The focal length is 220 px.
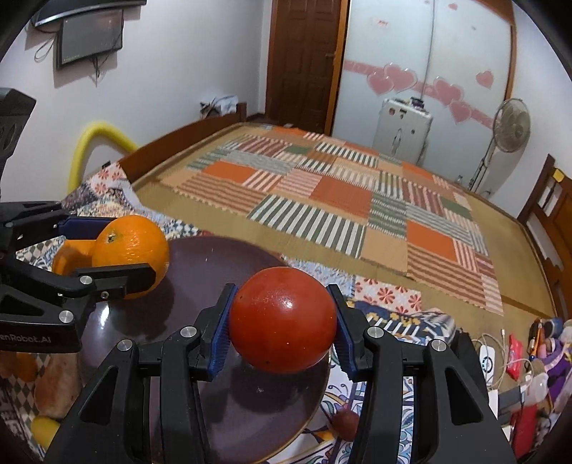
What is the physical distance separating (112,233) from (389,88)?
6.492 feet

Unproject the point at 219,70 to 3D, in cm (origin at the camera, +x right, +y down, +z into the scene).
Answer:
(-54.5, -151.8, 154.2)

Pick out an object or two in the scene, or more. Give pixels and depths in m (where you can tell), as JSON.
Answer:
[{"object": "red tomato", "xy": [282, 319], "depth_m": 0.076}, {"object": "orange", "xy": [131, 251], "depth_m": 0.116}, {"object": "peeled pinkish fruit", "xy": [57, 384]}, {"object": "small dark red fruit", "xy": [345, 422]}, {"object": "yellow fruit", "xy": [43, 430]}]

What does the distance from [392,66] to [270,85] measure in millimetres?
1510

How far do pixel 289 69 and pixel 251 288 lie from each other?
2.728m

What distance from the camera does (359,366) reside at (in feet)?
0.201

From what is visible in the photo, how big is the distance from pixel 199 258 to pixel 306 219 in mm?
400

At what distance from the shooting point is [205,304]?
0.544ft

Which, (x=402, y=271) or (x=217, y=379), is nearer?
(x=217, y=379)

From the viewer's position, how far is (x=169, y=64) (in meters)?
1.058

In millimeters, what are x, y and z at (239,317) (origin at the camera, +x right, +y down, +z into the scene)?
(-16, 32, 83)

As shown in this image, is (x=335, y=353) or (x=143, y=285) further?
(x=335, y=353)

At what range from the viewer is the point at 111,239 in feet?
0.379

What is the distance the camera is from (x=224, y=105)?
1.538 meters

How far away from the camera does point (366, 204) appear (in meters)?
0.635

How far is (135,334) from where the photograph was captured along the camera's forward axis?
0.137 meters

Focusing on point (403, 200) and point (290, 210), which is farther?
point (403, 200)

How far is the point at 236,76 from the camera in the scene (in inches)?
70.75
